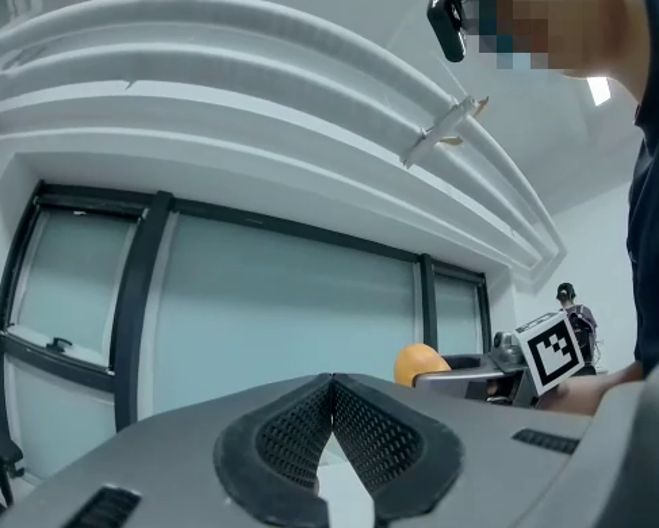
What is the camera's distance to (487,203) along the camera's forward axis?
3.725 feet

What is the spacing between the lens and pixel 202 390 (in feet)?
2.51

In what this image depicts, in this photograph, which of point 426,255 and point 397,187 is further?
point 426,255

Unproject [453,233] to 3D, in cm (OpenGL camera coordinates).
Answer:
(87.5, 22.0, -130.4)

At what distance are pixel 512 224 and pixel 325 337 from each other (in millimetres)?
1646

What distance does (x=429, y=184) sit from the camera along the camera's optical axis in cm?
110.4

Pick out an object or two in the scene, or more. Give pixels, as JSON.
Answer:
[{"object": "food", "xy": [417, 366]}]

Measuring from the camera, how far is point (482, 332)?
5.435ft

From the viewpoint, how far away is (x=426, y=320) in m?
1.33

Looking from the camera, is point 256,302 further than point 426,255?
No

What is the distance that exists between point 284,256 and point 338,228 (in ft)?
1.17

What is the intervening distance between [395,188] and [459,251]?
2.341 feet

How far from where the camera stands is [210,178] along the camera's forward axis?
0.78m

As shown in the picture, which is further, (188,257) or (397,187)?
(397,187)

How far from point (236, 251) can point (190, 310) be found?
1.236 feet

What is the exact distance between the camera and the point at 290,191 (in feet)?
2.90

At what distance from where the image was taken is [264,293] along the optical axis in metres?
1.02

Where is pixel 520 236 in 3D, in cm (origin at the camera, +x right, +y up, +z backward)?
(193.6, 30.1, -162.4)
